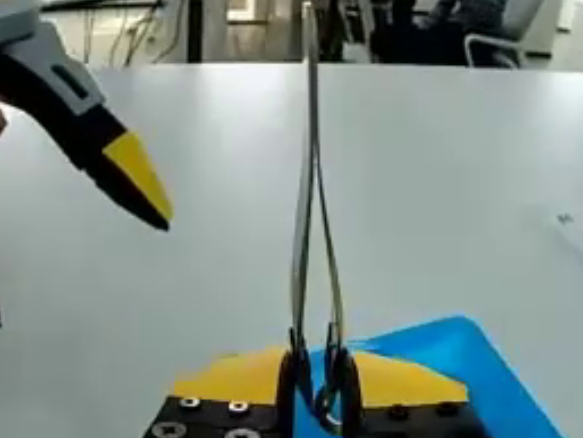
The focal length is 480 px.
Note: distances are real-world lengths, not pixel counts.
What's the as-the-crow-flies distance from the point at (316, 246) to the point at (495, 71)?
about 0.674 metres
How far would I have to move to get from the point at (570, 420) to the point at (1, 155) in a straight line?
about 0.576 metres
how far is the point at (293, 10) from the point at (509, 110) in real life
about 2.465 metres
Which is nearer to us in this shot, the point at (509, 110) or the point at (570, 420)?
the point at (570, 420)
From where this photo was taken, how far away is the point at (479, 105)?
about 0.689 metres
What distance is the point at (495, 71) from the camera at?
about 0.857 metres
